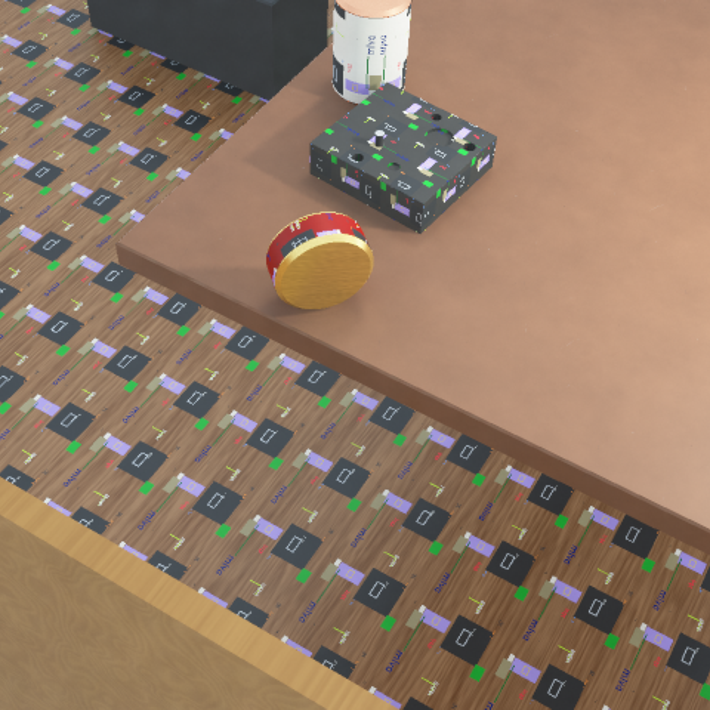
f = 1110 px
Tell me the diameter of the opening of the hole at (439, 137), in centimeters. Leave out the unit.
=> 2.7
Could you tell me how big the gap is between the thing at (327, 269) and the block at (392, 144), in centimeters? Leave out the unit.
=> 7.5
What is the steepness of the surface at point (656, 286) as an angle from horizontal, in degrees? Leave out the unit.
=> 0
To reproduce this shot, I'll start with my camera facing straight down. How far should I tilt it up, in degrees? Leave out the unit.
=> 40
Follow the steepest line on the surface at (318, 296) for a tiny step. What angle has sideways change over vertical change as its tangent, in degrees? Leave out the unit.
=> 0
